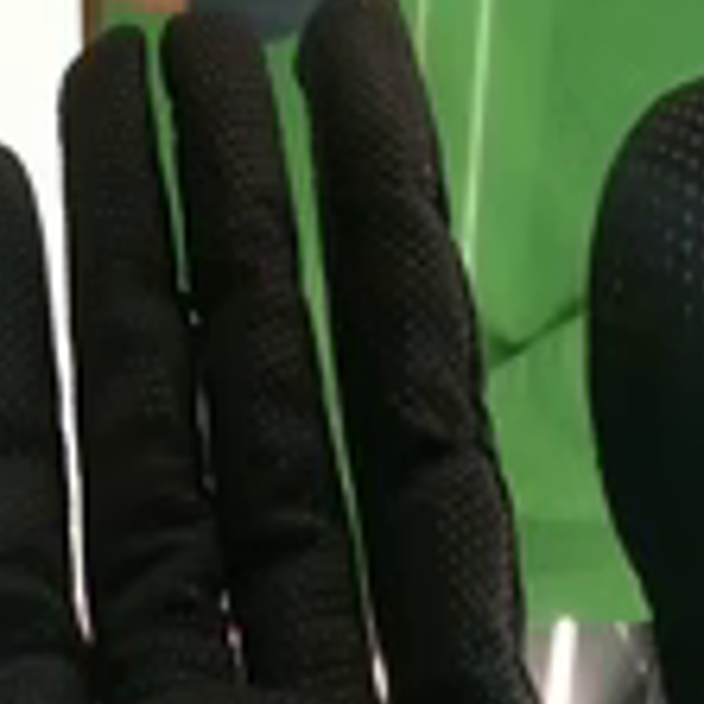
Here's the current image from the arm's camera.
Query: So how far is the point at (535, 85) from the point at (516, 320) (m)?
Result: Straight line: 0.272 meters.
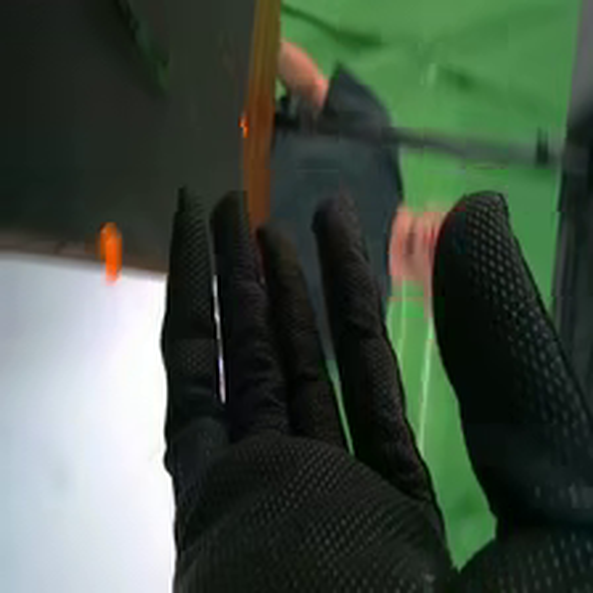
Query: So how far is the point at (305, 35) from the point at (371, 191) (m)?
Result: Straight line: 0.783 meters.
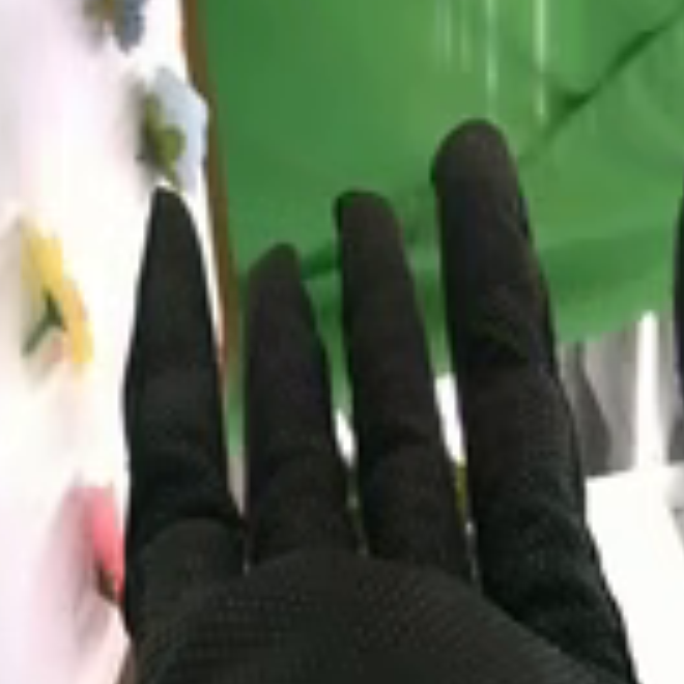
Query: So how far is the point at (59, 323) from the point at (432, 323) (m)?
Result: Straight line: 1.330 meters.
